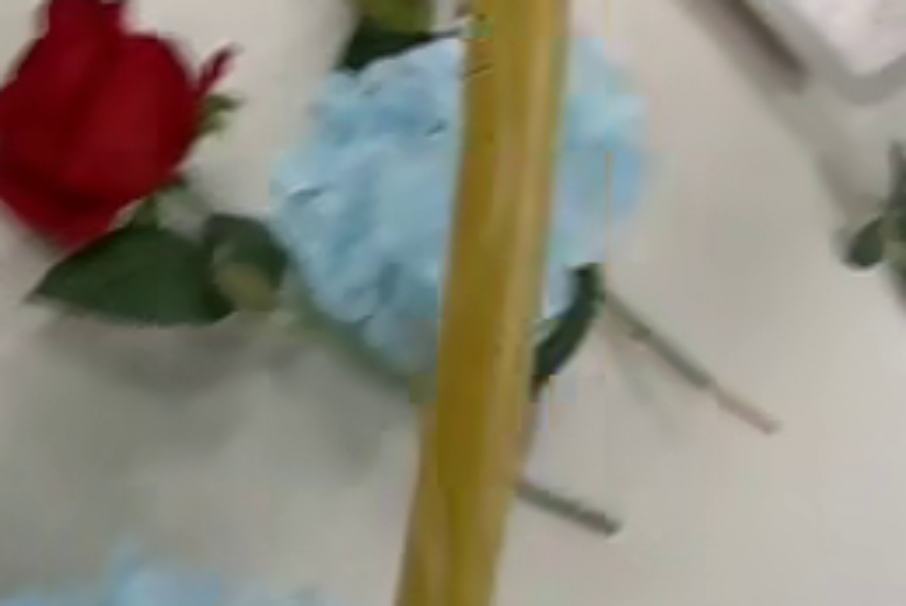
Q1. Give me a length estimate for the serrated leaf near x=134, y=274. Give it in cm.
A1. 5.4

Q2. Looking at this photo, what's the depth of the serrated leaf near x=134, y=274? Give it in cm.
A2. 44.4

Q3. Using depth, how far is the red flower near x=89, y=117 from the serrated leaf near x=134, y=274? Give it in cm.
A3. 5.3

